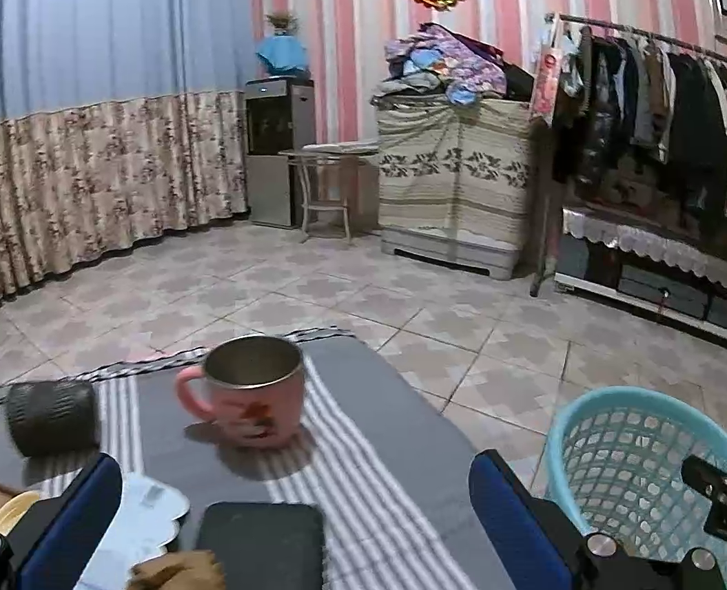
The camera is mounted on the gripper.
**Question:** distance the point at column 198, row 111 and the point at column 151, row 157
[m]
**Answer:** 0.45

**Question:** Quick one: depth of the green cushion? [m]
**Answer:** Can't see any green cushion

